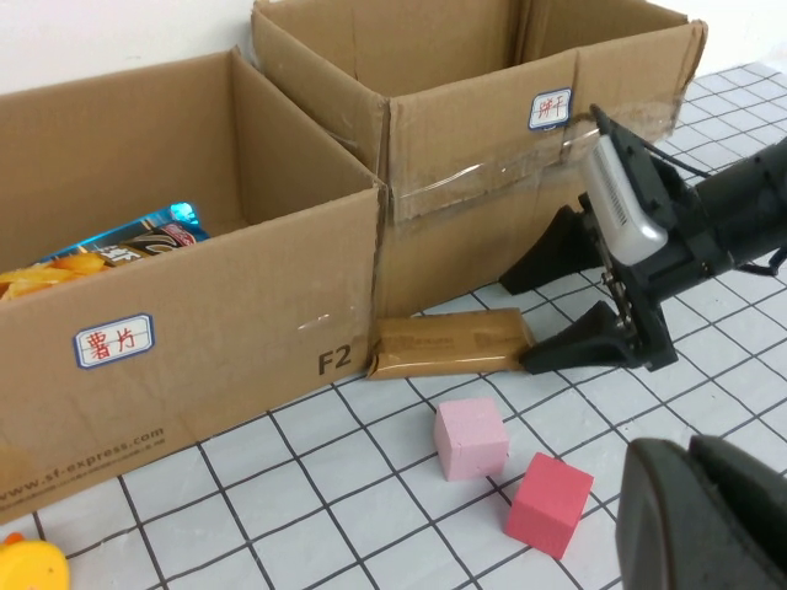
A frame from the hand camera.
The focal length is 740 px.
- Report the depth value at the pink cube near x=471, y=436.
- The depth is 43.6 cm.
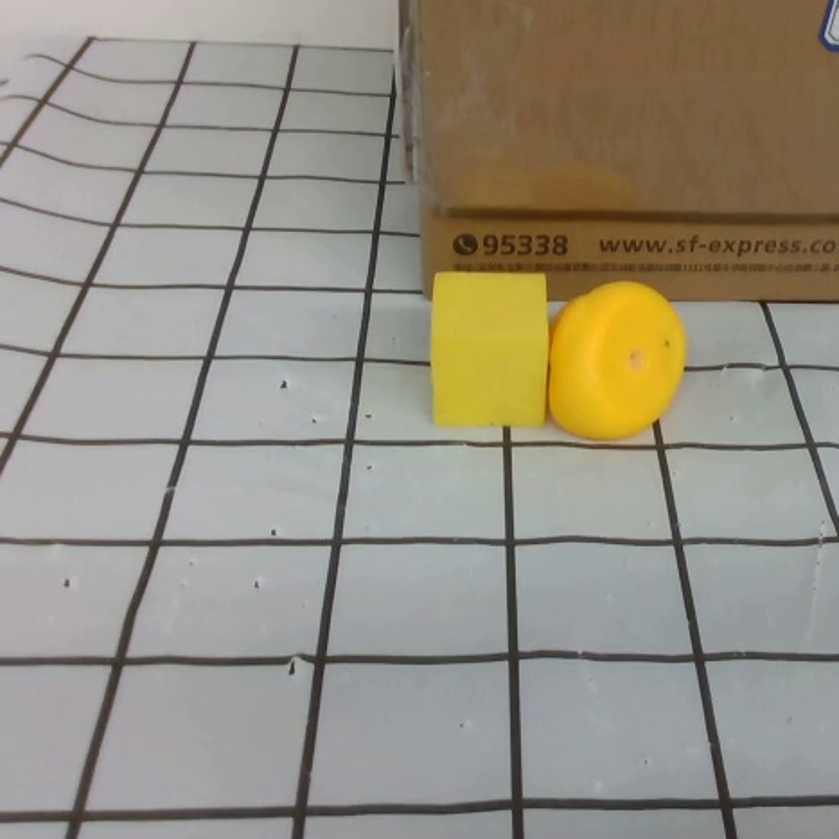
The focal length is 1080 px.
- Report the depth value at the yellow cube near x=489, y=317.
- The depth is 33.1 cm.
